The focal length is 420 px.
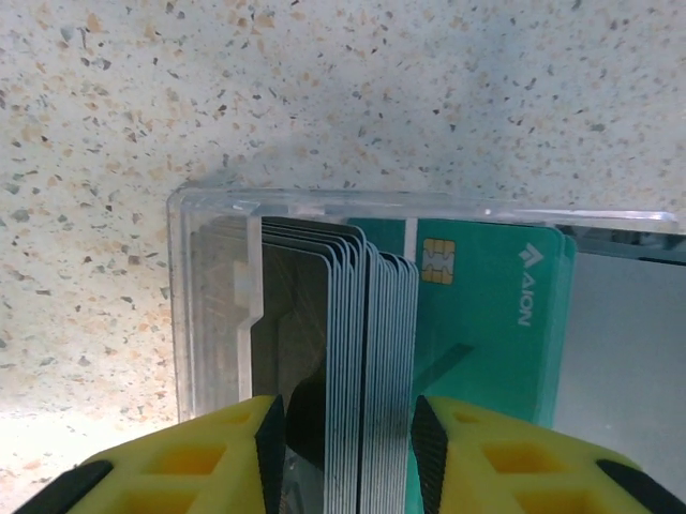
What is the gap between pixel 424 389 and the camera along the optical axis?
0.362ft

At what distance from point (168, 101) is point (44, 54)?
3.0 cm

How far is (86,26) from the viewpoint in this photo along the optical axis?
0.106 metres

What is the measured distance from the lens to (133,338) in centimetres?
12.4

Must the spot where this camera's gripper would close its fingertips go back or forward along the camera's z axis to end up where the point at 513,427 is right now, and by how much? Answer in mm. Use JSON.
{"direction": "back", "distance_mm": 20}

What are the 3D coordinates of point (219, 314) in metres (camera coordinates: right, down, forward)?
(-0.035, 0.015, 0.117)

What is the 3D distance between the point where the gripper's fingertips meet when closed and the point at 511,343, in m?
0.042

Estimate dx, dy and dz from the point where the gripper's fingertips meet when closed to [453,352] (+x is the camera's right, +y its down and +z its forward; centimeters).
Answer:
(2.6, -1.1, 1.4)

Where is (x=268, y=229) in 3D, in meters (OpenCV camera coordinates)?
(-0.017, -0.007, 0.094)

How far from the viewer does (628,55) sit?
169 mm

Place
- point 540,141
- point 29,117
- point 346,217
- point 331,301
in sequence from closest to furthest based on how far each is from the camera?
point 331,301, point 29,117, point 346,217, point 540,141

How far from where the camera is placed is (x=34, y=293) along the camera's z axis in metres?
0.113

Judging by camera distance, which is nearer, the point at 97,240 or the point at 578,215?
the point at 97,240

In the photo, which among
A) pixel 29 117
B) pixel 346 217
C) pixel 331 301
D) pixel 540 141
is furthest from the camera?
pixel 540 141

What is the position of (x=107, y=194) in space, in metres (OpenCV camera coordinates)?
(-0.065, -0.018, 0.115)

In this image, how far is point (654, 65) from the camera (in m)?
0.174

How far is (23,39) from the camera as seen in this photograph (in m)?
0.103

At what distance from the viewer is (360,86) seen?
5.25 inches

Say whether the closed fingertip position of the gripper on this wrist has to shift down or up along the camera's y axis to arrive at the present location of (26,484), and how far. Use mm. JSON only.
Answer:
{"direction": "down", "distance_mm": 30}

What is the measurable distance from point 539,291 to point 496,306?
10 millimetres

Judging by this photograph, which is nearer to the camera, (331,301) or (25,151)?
(331,301)

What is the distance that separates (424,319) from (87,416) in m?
0.103

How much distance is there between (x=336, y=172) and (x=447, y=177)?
0.138 ft

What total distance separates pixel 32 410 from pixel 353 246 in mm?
108

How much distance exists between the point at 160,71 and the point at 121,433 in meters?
0.107

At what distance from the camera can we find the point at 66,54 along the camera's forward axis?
0.348 feet

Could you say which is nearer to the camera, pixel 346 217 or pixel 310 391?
pixel 310 391
